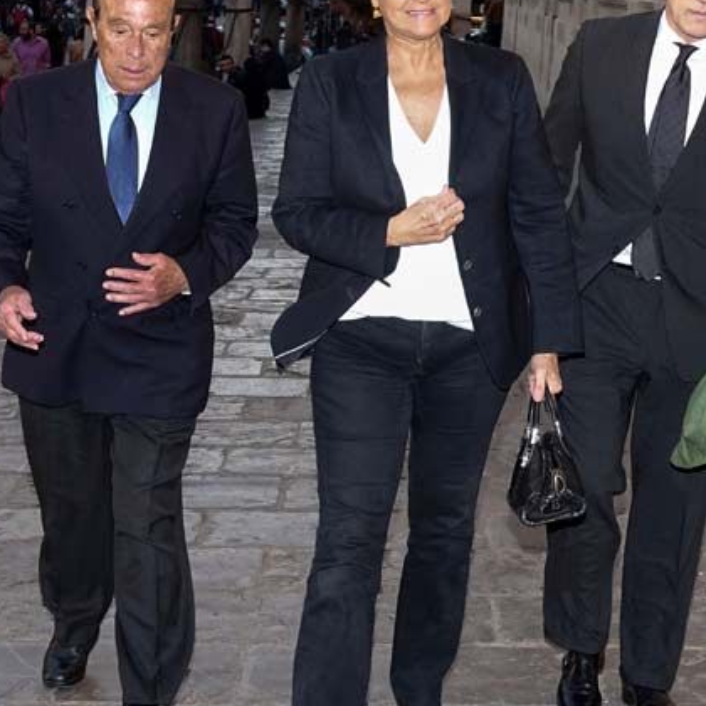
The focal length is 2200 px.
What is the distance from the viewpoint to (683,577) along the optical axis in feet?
17.7

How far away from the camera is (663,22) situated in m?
5.23

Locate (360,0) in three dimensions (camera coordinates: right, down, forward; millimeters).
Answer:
(16, -759, 4742)

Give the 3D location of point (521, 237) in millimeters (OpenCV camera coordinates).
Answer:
(375, -255, 4875)

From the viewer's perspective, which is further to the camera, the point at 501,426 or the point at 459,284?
the point at 501,426

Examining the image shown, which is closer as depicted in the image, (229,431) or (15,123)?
(15,123)

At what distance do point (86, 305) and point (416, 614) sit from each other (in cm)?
106

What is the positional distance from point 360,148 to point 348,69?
185 millimetres

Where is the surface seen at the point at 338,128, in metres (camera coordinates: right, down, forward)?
(-0.03, -0.48, 4.69)

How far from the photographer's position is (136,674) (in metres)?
5.17

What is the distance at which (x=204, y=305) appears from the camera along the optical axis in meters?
5.20

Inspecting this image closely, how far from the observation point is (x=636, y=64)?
17.0ft

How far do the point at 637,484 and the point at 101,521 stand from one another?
134 centimetres

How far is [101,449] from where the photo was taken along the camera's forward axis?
17.8 ft

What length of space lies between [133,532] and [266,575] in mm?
1935

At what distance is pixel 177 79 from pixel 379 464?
3.58ft

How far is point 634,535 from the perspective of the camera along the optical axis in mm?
5408

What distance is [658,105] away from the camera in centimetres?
519

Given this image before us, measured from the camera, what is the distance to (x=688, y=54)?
5170 millimetres

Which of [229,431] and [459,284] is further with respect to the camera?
[229,431]

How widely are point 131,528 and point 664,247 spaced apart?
4.62ft
